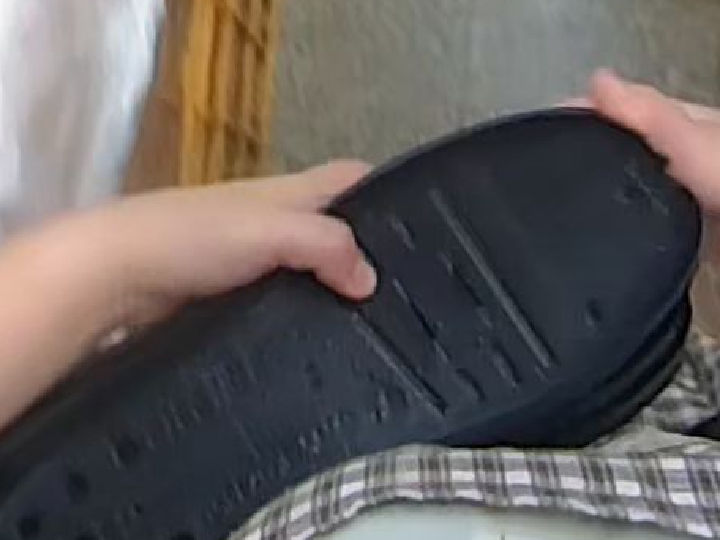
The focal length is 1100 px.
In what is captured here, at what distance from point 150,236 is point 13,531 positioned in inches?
5.05

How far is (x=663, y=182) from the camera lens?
0.385 metres

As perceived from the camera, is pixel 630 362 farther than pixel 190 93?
No

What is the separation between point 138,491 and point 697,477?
0.730 ft

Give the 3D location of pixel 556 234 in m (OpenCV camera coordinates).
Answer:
(0.074, -0.013, 0.409)

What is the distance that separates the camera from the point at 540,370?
41.3cm

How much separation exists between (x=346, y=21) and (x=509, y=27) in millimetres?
213

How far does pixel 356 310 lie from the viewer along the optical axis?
1.426ft

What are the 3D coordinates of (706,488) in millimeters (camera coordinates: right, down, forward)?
(96, 60, 300)

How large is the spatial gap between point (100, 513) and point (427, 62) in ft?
3.546

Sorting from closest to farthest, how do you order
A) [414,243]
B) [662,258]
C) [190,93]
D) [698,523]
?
1. [698,523]
2. [662,258]
3. [414,243]
4. [190,93]

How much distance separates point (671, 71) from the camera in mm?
1389

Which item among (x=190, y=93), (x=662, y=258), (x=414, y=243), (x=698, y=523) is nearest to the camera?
(x=698, y=523)

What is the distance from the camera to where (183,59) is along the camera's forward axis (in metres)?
1.051

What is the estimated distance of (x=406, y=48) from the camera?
4.708 ft

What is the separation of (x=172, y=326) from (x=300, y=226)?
2.85 inches

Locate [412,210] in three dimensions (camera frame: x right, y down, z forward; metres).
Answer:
(0.021, -0.023, 0.427)

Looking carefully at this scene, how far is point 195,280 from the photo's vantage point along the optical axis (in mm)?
415

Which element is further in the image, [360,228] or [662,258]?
[360,228]

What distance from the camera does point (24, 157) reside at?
0.653 m

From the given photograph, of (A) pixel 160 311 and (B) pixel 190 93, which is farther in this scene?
(B) pixel 190 93

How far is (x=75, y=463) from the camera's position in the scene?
0.441 meters

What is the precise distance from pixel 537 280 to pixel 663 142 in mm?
70
